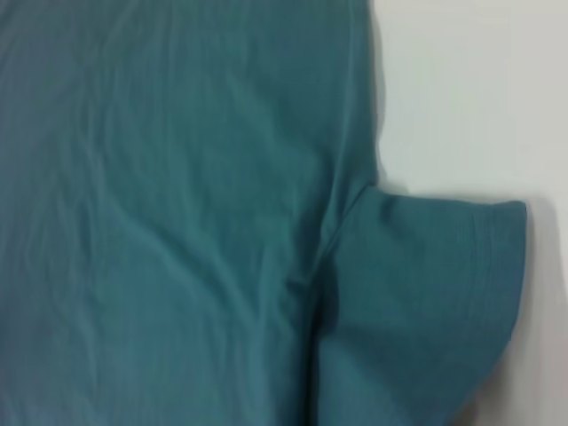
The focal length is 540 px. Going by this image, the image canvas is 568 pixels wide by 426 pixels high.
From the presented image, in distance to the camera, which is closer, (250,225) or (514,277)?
(514,277)

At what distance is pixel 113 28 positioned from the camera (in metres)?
0.475

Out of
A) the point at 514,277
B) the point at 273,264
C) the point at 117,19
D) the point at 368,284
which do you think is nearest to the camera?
the point at 514,277

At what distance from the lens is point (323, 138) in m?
0.300

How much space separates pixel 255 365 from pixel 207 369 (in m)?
0.039

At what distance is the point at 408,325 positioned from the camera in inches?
9.77

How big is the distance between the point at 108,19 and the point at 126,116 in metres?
0.114

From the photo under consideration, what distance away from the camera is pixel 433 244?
250 millimetres

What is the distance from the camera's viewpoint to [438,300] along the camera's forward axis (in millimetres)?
241

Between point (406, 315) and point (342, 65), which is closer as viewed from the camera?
point (406, 315)

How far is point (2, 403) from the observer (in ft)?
1.448

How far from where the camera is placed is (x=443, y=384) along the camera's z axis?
22.7 centimetres

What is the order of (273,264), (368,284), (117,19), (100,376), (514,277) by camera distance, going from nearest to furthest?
(514,277), (368,284), (273,264), (100,376), (117,19)

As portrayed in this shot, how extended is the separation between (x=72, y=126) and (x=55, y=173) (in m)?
0.044

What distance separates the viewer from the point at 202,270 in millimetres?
335

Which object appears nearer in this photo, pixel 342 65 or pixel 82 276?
pixel 342 65

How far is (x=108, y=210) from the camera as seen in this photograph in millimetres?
414

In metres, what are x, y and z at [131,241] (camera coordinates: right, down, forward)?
(-0.113, 0.019, 0.388)

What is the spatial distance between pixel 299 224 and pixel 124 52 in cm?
25.6

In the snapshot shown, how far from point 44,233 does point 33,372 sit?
114mm

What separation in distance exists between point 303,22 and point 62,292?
0.275m

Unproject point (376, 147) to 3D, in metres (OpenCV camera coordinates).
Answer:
(0.045, -0.035, 0.281)

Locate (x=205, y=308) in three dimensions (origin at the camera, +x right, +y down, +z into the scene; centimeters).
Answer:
(-5.1, 5.6, 32.6)
